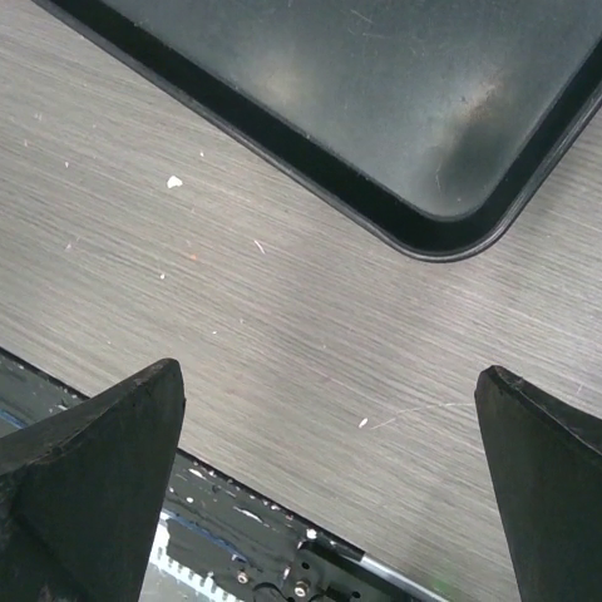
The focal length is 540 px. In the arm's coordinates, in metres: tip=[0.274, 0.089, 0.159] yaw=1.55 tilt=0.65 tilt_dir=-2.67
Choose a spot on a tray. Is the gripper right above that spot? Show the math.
Tray: at (380, 77)
Spot straight below the gripper: (422, 268)
Gap right in the image ≈ -0.028 m
Gap up in the image ≈ 0.088 m
Image right, in the arm's axes = (cos(yaw), sin(yaw)) = (cos(1.55), sin(1.55)) = (0.021, 1.000)
Image up, in the arm's axes = (-sin(yaw), cos(yaw)) = (-1.000, 0.021)
Move = gap right * image right + gap up * image up = -0.028 * (0.021, 1.000) + 0.088 * (-1.000, 0.021) = (-0.089, -0.026) m
New position = tip + move = (0.274, 0.089) + (-0.089, -0.026) = (0.185, 0.063) m
Distance to move = sqrt((-0.089)^2 + (-0.026)^2) = 0.093 m
Lined up (within 0.02 m)? 0.093 >= 0.02, so no
